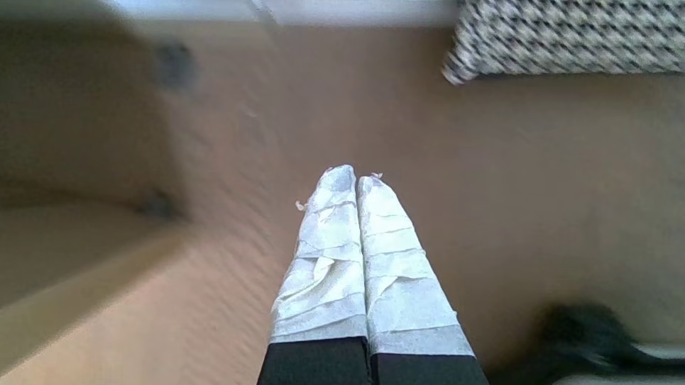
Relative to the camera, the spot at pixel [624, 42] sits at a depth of 489 millimeters.
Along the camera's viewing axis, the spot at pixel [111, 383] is 603 millimeters out.
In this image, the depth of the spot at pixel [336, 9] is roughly 578 millimeters.
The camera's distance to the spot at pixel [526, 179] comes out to 641 millimeters.
